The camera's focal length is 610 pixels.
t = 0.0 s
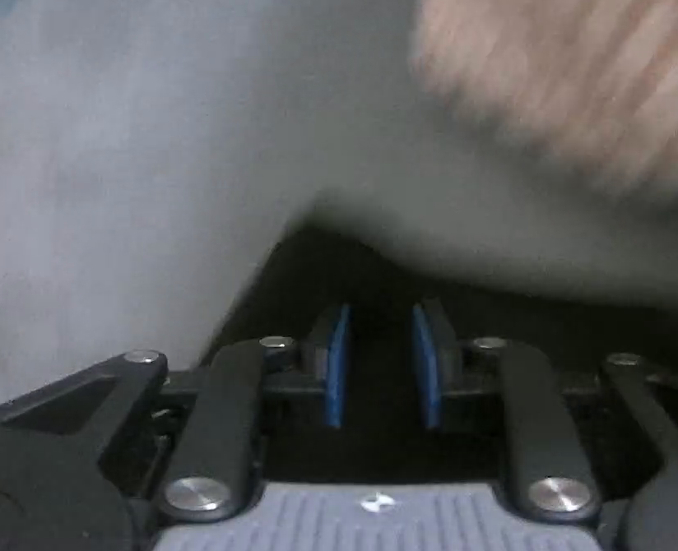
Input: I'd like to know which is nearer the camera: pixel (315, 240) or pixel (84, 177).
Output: From the camera's viewpoint, the closer of pixel (315, 240) and pixel (84, 177) is pixel (315, 240).
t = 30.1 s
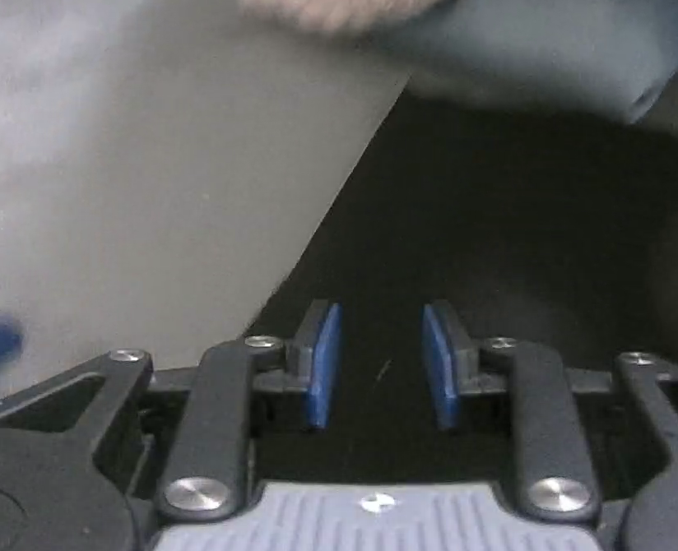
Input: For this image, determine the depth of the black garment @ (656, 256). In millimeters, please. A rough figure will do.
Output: The z-distance from the camera to the black garment @ (656, 256) is 180mm.
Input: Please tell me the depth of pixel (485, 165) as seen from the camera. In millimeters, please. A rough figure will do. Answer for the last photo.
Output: The distance between the lens and pixel (485, 165) is 211mm.
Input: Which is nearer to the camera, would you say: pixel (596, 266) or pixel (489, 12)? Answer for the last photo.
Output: Checking pixel (596, 266) against pixel (489, 12), the one with less depth is pixel (596, 266).
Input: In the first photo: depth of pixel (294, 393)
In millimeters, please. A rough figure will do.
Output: Looking through the camera, pixel (294, 393) is about 88mm away.
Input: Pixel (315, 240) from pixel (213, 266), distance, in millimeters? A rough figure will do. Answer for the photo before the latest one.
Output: From pixel (315, 240) to pixel (213, 266) it is 32mm.
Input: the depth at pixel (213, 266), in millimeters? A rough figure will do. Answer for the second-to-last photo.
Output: Pixel (213, 266) is at a depth of 179mm.
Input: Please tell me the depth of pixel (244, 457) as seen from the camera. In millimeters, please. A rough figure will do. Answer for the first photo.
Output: The picture puts pixel (244, 457) at a depth of 69mm.
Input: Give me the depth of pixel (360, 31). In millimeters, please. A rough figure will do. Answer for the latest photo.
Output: Pixel (360, 31) appears at a camera distance of 258mm.
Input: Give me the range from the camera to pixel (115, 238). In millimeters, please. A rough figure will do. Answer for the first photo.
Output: Pixel (115, 238) has a depth from the camera of 195mm.
